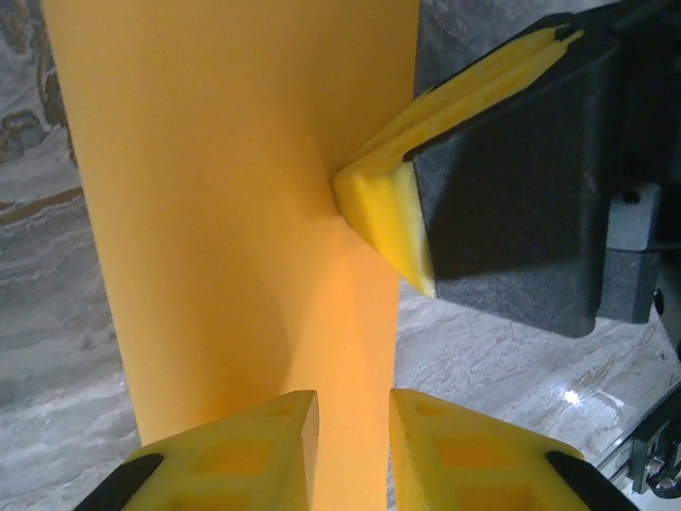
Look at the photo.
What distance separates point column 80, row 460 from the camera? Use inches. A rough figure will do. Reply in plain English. Approximately 4 inches.
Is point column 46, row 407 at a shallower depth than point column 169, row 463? No.
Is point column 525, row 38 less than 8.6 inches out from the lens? Yes.
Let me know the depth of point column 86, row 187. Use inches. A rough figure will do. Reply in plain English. Around 3 inches.
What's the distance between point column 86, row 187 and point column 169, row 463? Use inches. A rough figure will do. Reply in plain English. approx 2 inches
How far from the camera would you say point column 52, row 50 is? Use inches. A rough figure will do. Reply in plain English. 3 inches from the camera.
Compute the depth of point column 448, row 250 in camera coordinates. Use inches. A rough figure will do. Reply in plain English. 4 inches, roughly.
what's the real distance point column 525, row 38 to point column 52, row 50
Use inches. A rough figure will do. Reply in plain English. Around 4 inches, point to point.
